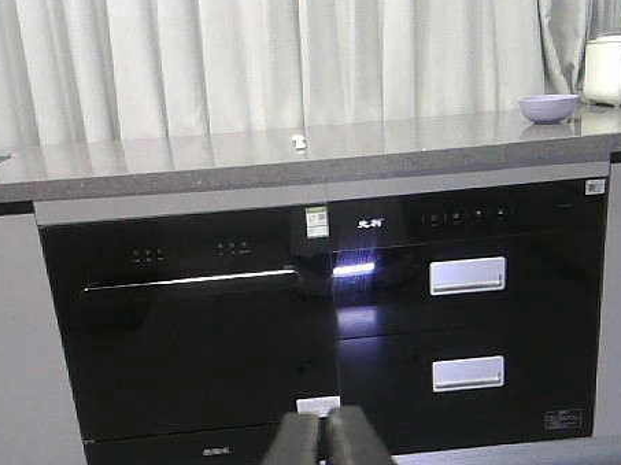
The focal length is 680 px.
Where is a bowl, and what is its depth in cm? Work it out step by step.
Pixel: (550, 107)
Opposite edges: (521, 109), (573, 109)
Apparent size = 573 - 521 = 52 px
True size ~ 11.3 cm
Distance from the camera = focal length * true size / apparent size = 680 * 11.3 / 52 = 147.8 cm
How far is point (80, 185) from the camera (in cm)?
136.4
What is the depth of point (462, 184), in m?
1.418
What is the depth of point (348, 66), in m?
1.925
